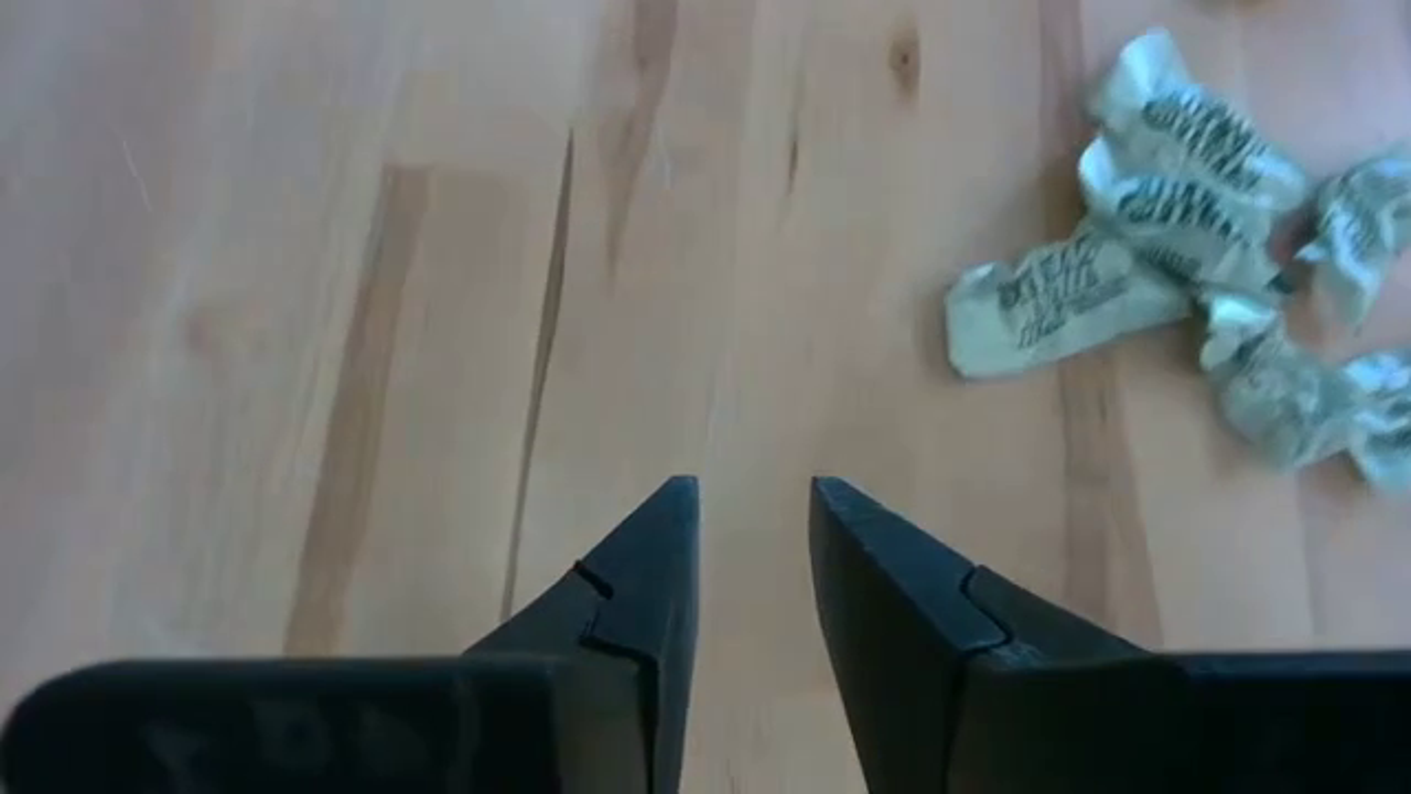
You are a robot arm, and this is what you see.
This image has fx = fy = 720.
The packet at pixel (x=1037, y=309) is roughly 1 in across.
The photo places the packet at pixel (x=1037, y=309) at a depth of 6 in.
